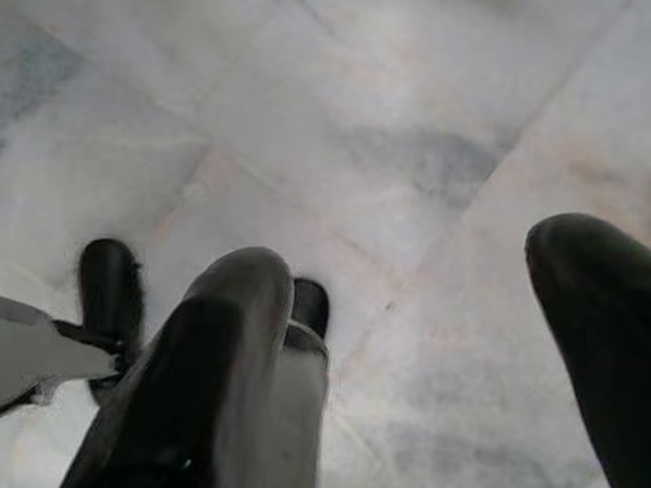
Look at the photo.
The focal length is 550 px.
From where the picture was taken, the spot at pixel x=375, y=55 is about 640mm away.
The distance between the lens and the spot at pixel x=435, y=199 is 649mm.
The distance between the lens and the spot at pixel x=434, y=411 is 653mm.
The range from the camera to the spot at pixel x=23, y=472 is 663mm.
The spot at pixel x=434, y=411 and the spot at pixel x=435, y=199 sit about 253mm from each other.
